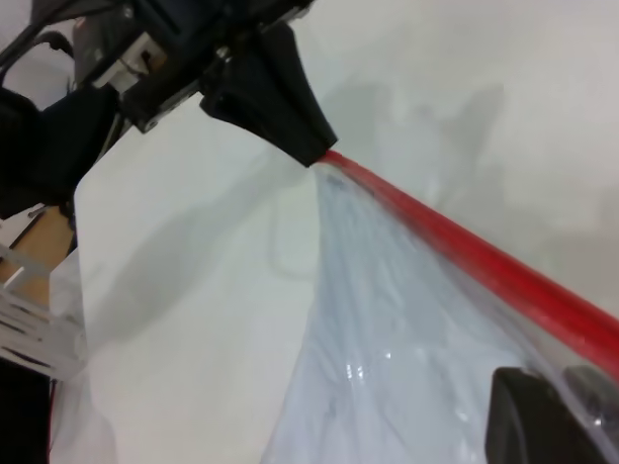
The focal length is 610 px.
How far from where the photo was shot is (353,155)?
50.0cm

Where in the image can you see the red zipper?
(492, 265)

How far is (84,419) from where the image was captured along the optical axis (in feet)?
3.469

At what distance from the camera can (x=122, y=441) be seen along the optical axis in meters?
0.509

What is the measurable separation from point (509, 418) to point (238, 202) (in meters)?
0.482

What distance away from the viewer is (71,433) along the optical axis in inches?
41.97

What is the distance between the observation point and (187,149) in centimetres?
68.3

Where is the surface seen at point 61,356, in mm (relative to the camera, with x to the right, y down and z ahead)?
(-445, 224, 1106)

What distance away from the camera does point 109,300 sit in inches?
24.91

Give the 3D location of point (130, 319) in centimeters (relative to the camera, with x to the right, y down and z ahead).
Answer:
(-17.1, 8.5, 59.0)

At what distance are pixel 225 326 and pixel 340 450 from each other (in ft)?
0.562

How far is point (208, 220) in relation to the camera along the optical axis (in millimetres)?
588

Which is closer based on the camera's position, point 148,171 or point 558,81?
point 558,81

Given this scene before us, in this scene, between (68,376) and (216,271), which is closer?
(216,271)

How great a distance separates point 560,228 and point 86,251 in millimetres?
549

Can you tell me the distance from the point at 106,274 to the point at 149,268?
2.97 inches

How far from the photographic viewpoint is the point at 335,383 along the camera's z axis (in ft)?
1.265

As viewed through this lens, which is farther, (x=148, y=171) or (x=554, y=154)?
(x=148, y=171)
